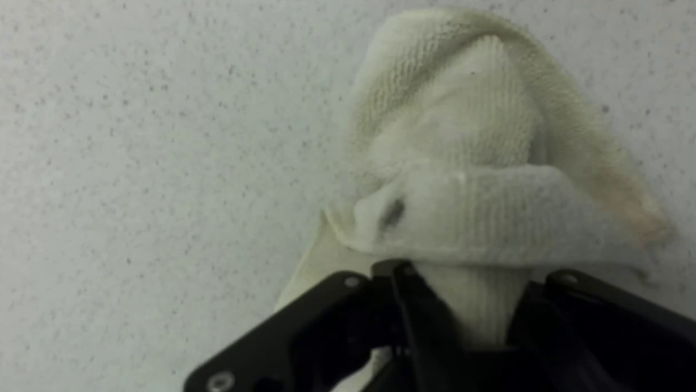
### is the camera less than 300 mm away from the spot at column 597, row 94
yes

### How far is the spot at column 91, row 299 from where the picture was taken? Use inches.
8.8

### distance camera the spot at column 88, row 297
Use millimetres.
224

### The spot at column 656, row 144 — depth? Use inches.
6.8

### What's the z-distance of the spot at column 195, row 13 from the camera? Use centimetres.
17.8

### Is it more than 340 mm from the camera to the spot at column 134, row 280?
no

